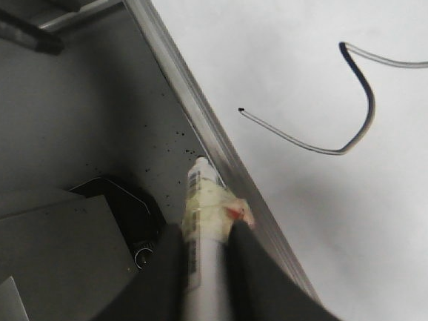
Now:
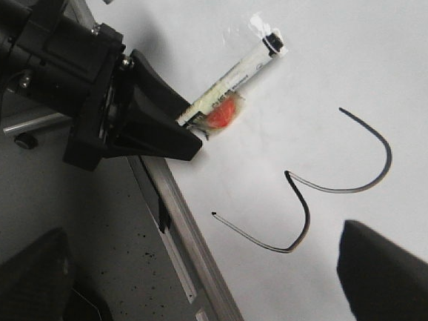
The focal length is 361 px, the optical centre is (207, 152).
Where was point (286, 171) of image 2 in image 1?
[341, 43]
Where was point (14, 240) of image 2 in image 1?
[59, 144]
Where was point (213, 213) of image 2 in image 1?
[241, 110]
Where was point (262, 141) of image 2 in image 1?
[305, 2]
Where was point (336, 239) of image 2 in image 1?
[413, 135]
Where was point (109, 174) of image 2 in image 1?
[140, 73]
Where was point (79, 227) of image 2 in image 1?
[118, 129]
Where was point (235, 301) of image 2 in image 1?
[272, 212]
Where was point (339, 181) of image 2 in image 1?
[424, 50]
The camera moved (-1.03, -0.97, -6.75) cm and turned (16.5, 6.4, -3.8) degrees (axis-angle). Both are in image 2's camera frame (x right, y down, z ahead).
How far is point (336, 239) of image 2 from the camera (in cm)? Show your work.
In image 1: (413, 135)
Lens distortion: small
Corrected for the turn = (413, 135) rotated by (-16.5, -6.4, 3.8) degrees = (365, 251)
Disparity in x = 365 − 336 = 29 px
Pixels from centre = 365 − 207 = 158 px
Depth = (focal length × move right − pixels from centre × move ahead) ÷ disparity = (361 × (-1.03) − 158 × (-6.75)) ÷ 29 = (-371.83 − (-1066.5)) ÷ 29 = 694.67 ÷ 29 = 24.0 cm
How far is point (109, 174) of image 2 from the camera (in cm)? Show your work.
In image 1: (140, 73)
Lens distortion: small
Corrected for the turn = (140, 73) rotated by (-16.5, -6.4, 3.8) degrees = (101, 172)
Disparity in x = 101 − 109 = -8 px, too small to triangulate
Depth ≈ 130.5 cm
